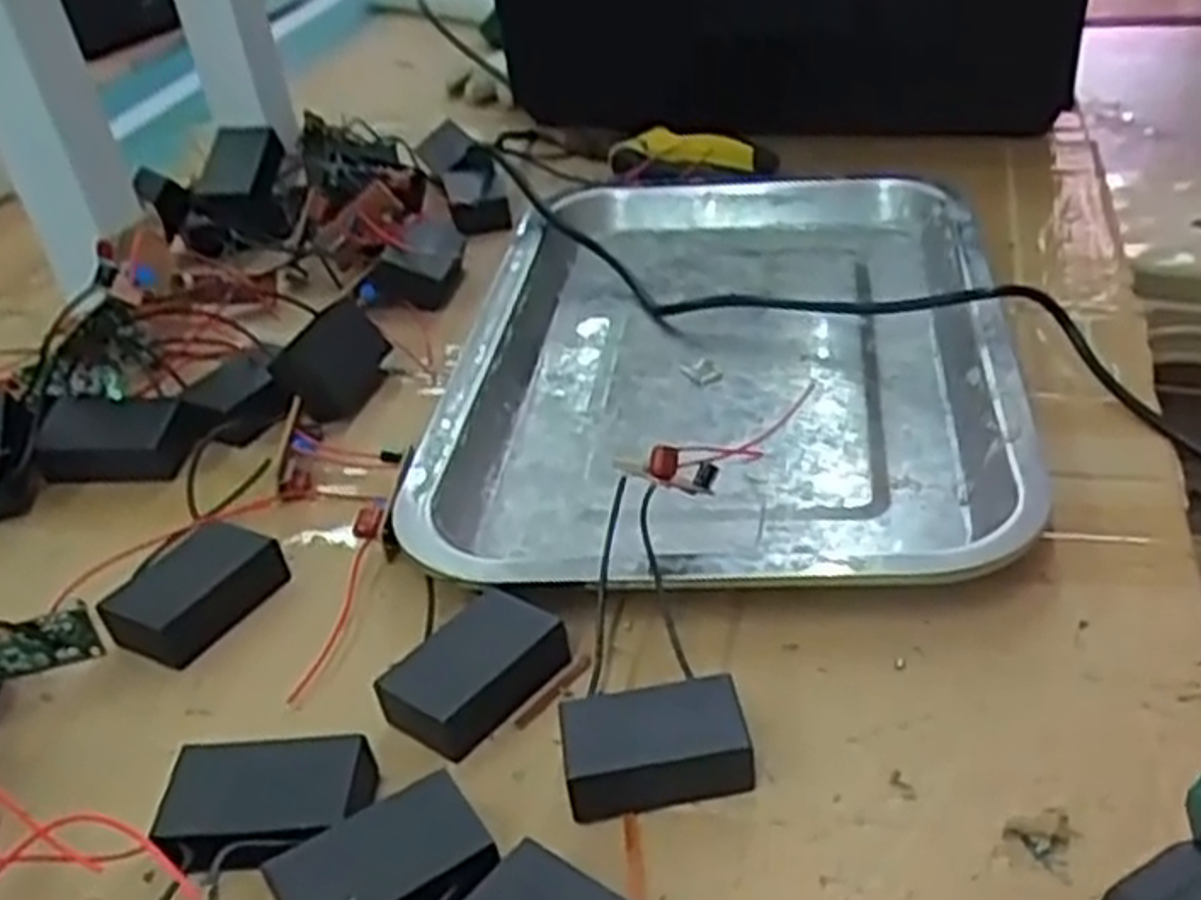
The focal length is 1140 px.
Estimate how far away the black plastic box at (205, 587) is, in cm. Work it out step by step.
Opposite edges: (124, 648), (262, 534)
Physical size ≈ 5.7 cm
Size in the image = √((262 - 124)² + (648 - 534)²) = 179 px
Depth = focal length × physical size / size in the image = 1140 × 5.7 / 179 = 36.3 cm
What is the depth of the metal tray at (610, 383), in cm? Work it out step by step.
Opposite edges: (395, 498), (1051, 494)
Physical size ≈ 26.1 cm
Size in the image = √((1051 - 395)² + (498 - 494)²) = 656 px
Depth = focal length × physical size / size in the image = 1140 × 26.1 / 656 = 45.4 cm
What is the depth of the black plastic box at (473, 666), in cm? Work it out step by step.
Opposite edges: (404, 733), (543, 609)
Physical size ≈ 5.4 cm
Size in the image = √((543 - 404)² + (733 - 609)²) = 186 px
Depth = focal length × physical size / size in the image = 1140 × 5.4 / 186 = 33.1 cm
